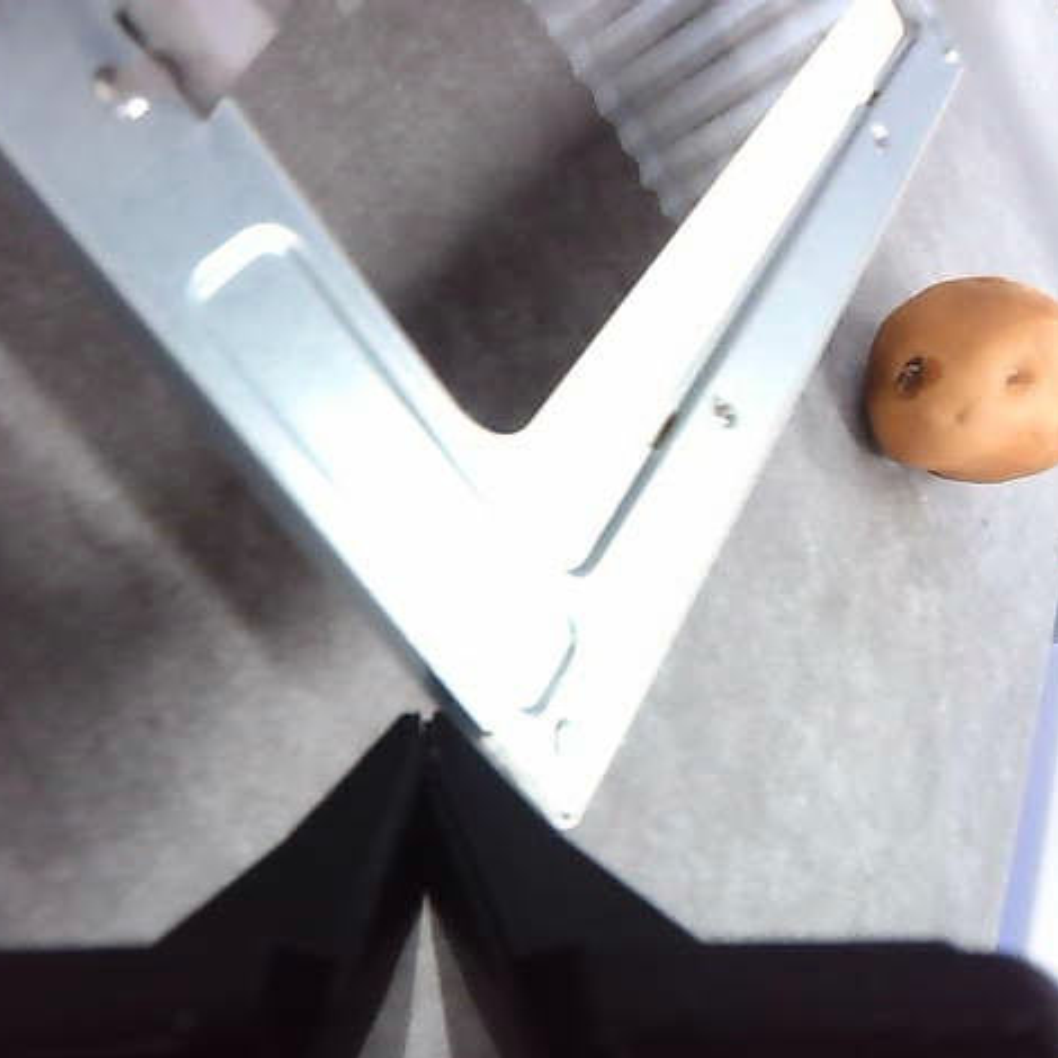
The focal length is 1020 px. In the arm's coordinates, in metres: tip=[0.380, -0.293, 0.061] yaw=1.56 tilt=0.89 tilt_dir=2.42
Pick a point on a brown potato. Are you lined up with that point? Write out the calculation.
Brown potato: pixel (982, 381)
Going straight down, the gripper lands at: (235, 797)
Error right in the picture ≈ 0.218 m
Error up in the picture ≈ 0.120 m
Picture right, in the arm's axes = (cos(yaw), sin(yaw)) = (cos(1.56), sin(1.56)) = (0.011, 1.000)
Picture up, in the arm's axes = (-sin(yaw), cos(yaw)) = (-1.000, 0.011)
Move = error right × picture right + error up × picture up = 0.218 × (0.011, 1.000) + 0.120 × (-1.000, 0.011) = (-0.118, 0.219) m
New position = tip + move = (0.380, -0.293) + (-0.118, 0.219) = (0.262, -0.074) m
Length of the move = √((-0.118)² + 0.219²) = 0.249 m
Lined up (within 0.02 m)? 0.249 ≥ 0.02, so no
